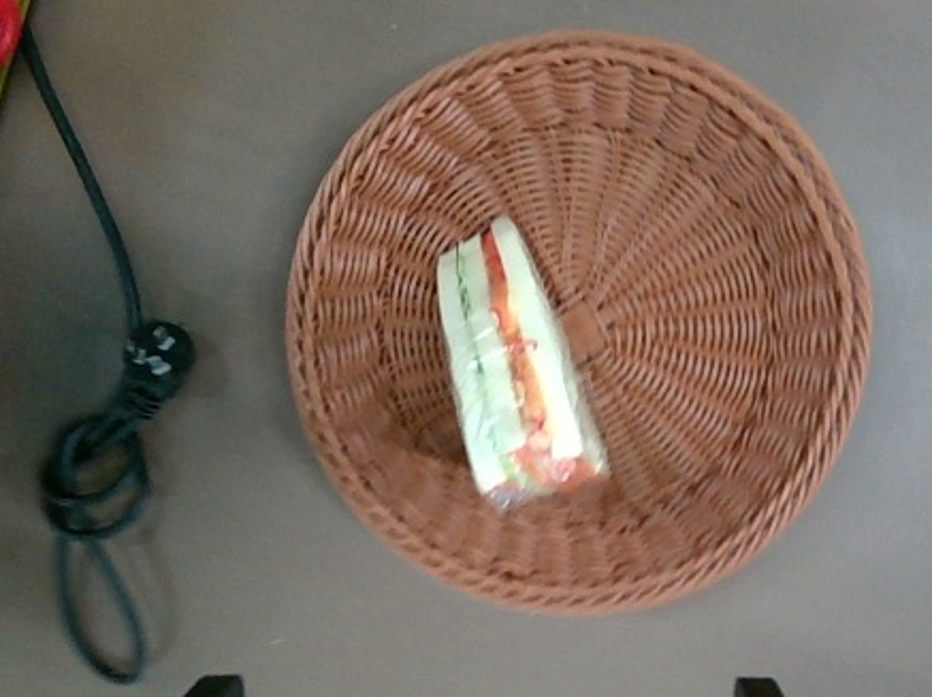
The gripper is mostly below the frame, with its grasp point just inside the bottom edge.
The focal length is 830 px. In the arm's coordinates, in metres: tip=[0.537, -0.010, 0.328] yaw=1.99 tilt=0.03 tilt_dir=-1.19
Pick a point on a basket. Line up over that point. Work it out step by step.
Basket: at (768, 286)
Going straight down, the gripper lands at: (542, 469)
Error right in the picture ≈ 0.121 m
Error up in the picture ≈ 0.077 m
Picture right, in the arm's axes = (cos(yaw), sin(yaw)) = (cos(1.99), sin(1.99)) = (-0.407, 0.913)
Picture up, in the arm's axes = (-sin(yaw), cos(yaw)) = (-0.913, -0.407)
Move = error right × picture right + error up × picture up = 0.121 × (-0.407, 0.913) + 0.077 × (-0.913, -0.407) = (-0.120, 0.079) m
Target = tip + move = (0.537, -0.010) + (-0.120, 0.079) = (0.417, 0.069) m
Distance to move = √((-0.120)² + 0.079²) = 0.144 m
Lined up already (within 0.02 m)? 0.144 ≥ 0.02, so no
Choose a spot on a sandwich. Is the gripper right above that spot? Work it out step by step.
Sandwich: at (519, 361)
Going straight down, the gripper lands at: (542, 469)
Error right in the picture ≈ -0.011 m
Error up in the picture ≈ 0.044 m
Picture right, in the arm's axes = (cos(yaw), sin(yaw)) = (cos(1.99), sin(1.99)) = (-0.407, 0.913)
Picture up, in the arm's axes = (-sin(yaw), cos(yaw)) = (-0.913, -0.407)
Move = error right × picture right + error up × picture up = -0.011 × (-0.407, 0.913) + 0.044 × (-0.913, -0.407) = (-0.036, -0.028) m
Target = tip + move = (0.537, -0.010) + (-0.036, -0.028) = (0.501, -0.038) m
Distance to move = √((-0.036)² + (-0.028)²) = 0.046 m
Lined up (within 0.02 m)? 0.046 ≥ 0.02, so no
